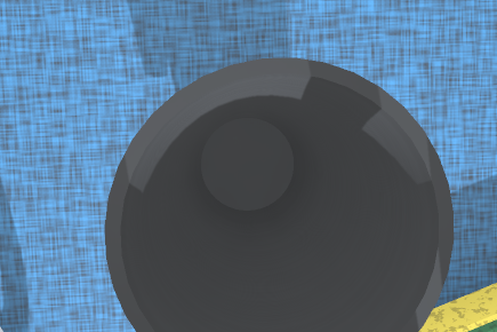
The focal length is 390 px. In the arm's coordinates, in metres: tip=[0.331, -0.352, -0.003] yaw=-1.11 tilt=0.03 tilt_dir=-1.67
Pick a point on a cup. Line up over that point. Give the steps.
Cup: at (279, 230)
Where the gripper would land: (250, 260)
Gap right in the picture ~ 0.008 m
Gap up in the picture ~ 0.024 m
Picture right, in the arm's axes = (cos(yaw), sin(yaw)) = (cos(-1.11), sin(-1.11)) = (0.445, -0.896)
Picture up, in the arm's axes = (-sin(yaw), cos(yaw)) = (0.896, 0.445)
Move = gap right * picture right + gap up * picture up = 0.008 * (0.445, -0.896) + 0.024 * (0.896, 0.445) = (0.025, 0.004) m
New position = tip + move = (0.331, -0.352) + (0.025, 0.004) = (0.356, -0.348) m
Distance to move = sqrt(0.025**2 + 0.004**2) = 0.025 m
Lined up to begin with (within 0.02 m)? 0.025 >= 0.02, so no
